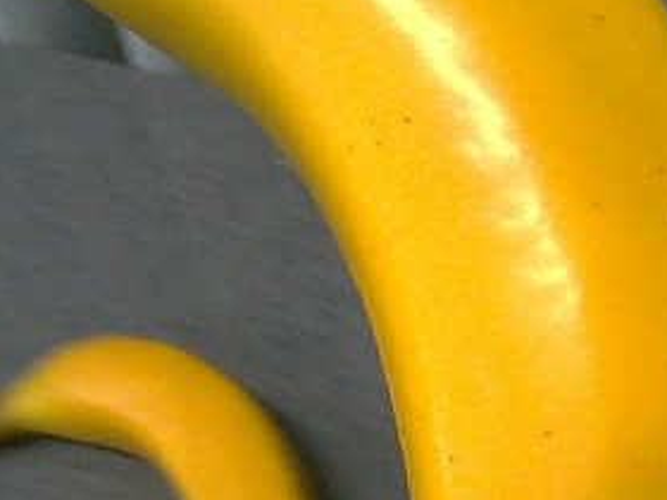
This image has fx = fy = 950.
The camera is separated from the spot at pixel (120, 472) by 35 centimeters.
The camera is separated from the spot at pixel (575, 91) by 7 centimeters.
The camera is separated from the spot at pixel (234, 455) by 30 centimeters.
